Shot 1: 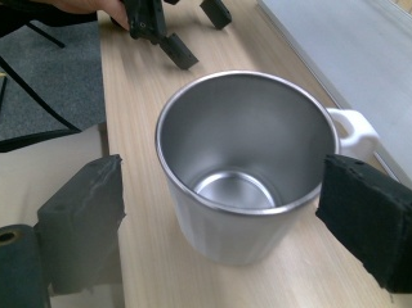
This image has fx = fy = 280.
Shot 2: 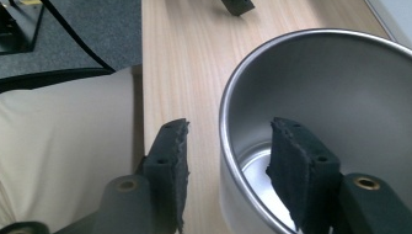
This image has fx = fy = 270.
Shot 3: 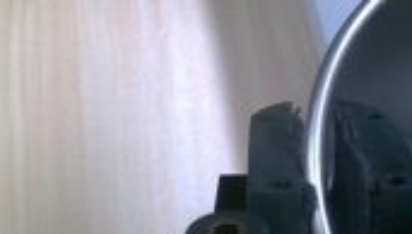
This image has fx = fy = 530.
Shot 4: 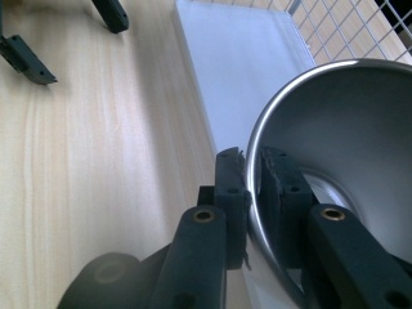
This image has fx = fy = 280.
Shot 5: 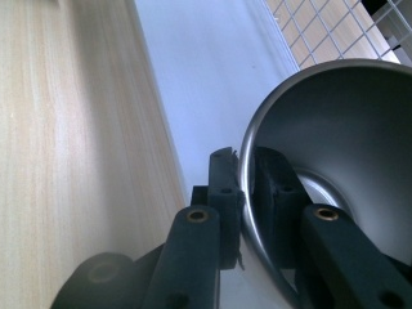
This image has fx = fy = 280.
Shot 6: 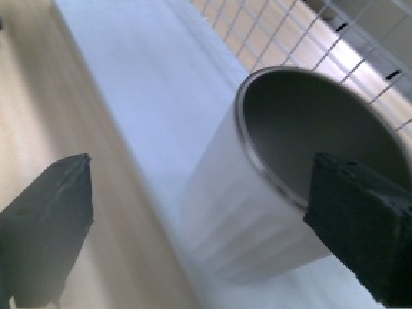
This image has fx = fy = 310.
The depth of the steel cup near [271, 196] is 11.9 cm.
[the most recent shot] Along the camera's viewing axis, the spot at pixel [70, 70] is 26.4 cm out.
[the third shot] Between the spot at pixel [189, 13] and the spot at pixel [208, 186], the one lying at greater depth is the spot at pixel [189, 13].
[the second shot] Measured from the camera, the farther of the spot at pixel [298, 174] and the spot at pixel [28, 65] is the spot at pixel [28, 65].
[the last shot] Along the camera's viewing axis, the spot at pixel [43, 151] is 21.4 cm out.
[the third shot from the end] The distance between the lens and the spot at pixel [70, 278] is 18.2 cm.
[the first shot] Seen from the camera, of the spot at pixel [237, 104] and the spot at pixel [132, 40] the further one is the spot at pixel [132, 40].
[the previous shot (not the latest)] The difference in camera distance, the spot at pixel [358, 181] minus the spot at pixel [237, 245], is 8.5 cm.
